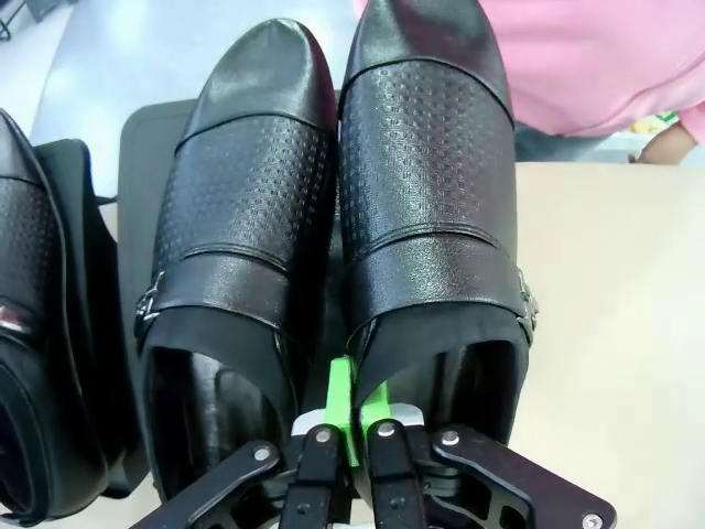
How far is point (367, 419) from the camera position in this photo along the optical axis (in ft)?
0.33

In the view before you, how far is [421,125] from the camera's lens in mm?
119

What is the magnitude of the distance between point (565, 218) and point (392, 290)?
30.4 centimetres

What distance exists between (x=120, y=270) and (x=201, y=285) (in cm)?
11.5

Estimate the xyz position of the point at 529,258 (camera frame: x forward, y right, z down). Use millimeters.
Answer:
(330, 155, -11)

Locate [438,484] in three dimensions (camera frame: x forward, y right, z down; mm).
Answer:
(85, 20, 51)

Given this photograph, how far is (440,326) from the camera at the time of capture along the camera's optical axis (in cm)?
10.1

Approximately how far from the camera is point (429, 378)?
12.9 cm

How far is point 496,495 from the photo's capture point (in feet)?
0.25

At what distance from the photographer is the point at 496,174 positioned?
0.12 metres

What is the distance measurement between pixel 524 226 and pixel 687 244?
0.757 feet

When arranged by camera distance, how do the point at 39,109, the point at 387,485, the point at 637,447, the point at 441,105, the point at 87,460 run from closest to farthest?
the point at 387,485
the point at 441,105
the point at 87,460
the point at 637,447
the point at 39,109

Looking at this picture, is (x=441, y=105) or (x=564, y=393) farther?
(x=564, y=393)

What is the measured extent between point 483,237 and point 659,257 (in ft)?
1.20

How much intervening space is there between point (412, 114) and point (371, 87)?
1.8cm

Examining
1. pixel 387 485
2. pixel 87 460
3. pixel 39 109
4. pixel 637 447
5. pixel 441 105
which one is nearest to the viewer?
pixel 387 485

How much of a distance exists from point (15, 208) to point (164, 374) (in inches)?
5.60

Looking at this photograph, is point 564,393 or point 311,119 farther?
point 564,393

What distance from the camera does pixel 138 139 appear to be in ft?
0.69

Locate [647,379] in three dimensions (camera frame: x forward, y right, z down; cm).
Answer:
(31.7, 29.6, 10.9)

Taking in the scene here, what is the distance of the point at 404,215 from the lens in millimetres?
113

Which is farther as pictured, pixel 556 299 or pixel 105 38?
pixel 105 38

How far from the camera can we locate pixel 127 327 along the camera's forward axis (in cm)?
22.1
